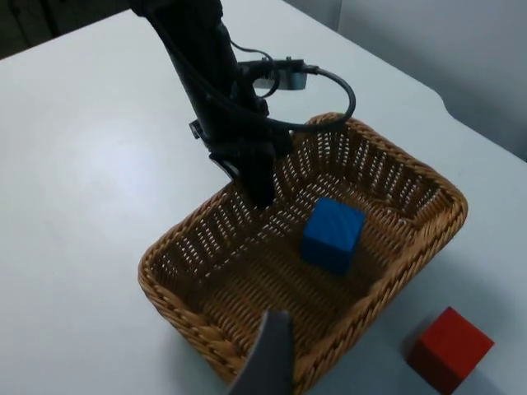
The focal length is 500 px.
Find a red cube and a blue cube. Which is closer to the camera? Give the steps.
Red cube: at (453, 346), depth: about 44.1 cm
Blue cube: at (332, 232), depth: about 49.7 cm
Depths: 44.1 < 49.7
Answer: red cube
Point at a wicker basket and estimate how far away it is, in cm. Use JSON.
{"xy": [227, 265], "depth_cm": 53.3}
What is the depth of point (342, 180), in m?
0.610
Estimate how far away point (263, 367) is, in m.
0.088
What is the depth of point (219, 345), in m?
0.412
